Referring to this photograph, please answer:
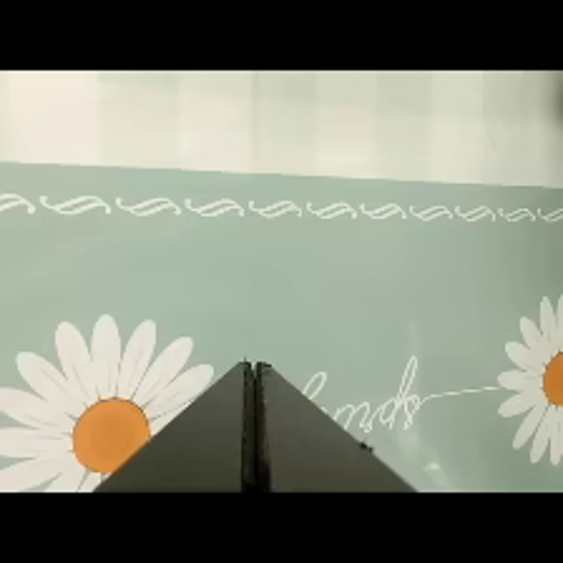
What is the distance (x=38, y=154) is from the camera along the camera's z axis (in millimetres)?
278

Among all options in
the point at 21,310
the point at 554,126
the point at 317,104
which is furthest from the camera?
the point at 554,126

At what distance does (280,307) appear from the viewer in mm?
332

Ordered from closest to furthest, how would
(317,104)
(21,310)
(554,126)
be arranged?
(21,310)
(317,104)
(554,126)

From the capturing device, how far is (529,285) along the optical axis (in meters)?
0.407

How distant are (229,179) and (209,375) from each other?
103 mm

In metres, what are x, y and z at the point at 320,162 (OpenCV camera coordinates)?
(0.032, -0.072, 0.338)

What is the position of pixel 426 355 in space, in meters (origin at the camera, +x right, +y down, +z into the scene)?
(0.101, 0.040, 0.375)

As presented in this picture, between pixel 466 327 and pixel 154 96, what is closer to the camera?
pixel 154 96

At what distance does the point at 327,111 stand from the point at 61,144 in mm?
146

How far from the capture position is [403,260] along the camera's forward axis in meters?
0.364

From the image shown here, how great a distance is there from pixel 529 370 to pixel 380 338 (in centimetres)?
12.6

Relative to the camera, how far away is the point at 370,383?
359 mm

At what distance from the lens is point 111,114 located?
29.0 cm

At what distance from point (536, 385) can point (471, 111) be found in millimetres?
191

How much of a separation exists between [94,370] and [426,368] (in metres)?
0.201

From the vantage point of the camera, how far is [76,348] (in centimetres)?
28.8

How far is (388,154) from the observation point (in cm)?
35.6

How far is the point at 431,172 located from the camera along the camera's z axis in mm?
369

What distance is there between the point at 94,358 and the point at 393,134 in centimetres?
21.2

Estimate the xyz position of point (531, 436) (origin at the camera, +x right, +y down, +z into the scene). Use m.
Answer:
(0.186, 0.100, 0.417)

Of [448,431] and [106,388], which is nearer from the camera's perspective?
[106,388]

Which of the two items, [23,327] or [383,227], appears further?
[383,227]
